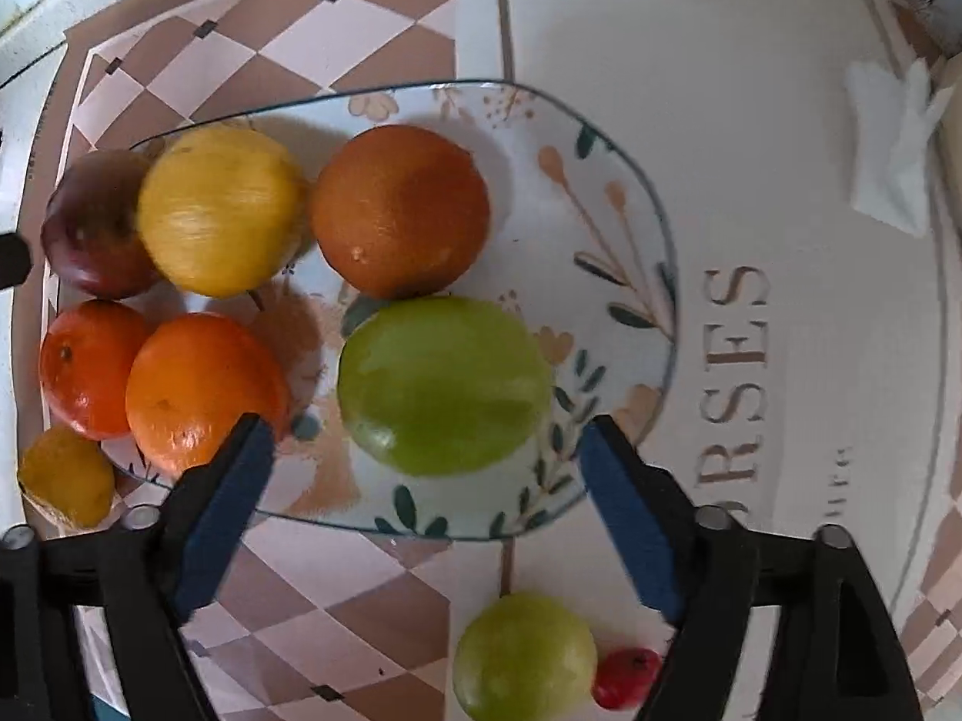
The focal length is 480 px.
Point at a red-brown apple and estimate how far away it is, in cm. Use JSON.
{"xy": [94, 226], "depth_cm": 14.3}
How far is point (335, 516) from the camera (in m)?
0.15
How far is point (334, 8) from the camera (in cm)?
20.4
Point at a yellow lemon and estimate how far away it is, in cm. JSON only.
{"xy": [219, 210], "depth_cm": 13.4}
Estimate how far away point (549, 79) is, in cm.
17.7
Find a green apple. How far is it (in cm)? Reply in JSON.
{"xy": [444, 382], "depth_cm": 12.0}
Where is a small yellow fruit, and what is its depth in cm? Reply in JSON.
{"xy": [67, 476], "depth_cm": 17.2}
